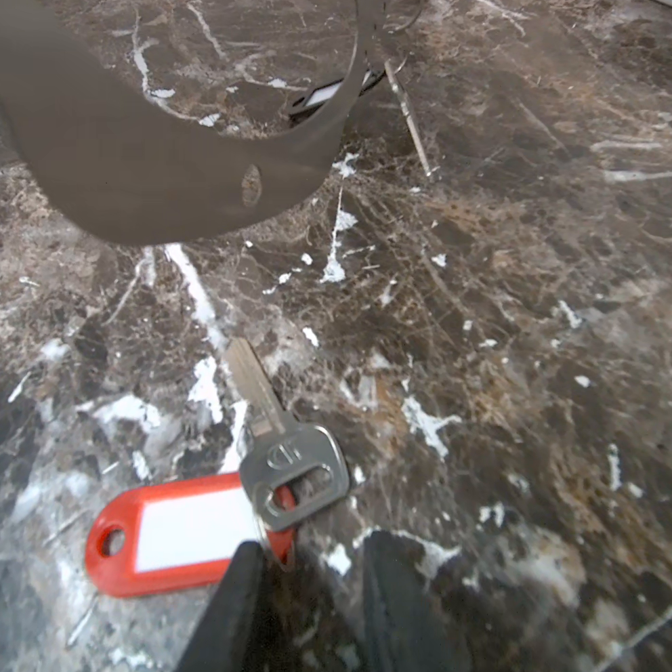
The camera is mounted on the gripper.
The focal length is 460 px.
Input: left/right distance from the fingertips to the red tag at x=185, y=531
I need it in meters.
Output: Left 0.029 meters.
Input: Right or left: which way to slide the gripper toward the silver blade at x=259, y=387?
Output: Left.
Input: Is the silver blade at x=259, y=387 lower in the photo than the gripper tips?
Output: No.
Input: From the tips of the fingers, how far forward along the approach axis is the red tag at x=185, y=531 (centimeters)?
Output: 1.0 centimeters.
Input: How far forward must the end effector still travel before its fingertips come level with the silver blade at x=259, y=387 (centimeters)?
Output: 4.2 centimeters.
